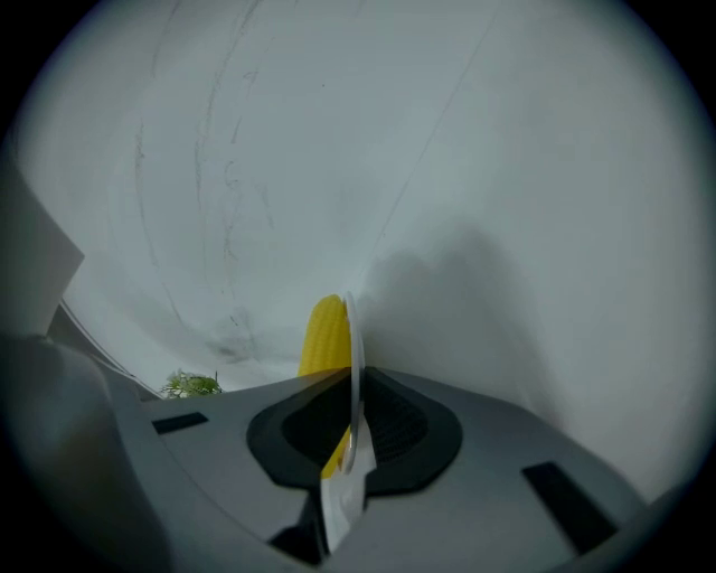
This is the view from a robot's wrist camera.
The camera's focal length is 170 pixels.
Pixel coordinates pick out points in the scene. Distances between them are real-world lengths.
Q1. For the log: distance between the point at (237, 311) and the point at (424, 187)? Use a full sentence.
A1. The actual distance between the point at (237, 311) and the point at (424, 187) is close to 31.9cm.

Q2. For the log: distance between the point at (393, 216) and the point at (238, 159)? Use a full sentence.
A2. The actual distance between the point at (393, 216) and the point at (238, 159) is close to 16.8cm.

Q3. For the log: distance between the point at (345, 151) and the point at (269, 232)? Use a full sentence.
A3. The actual distance between the point at (345, 151) and the point at (269, 232) is close to 11.7cm.

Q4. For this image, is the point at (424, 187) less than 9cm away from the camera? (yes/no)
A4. no

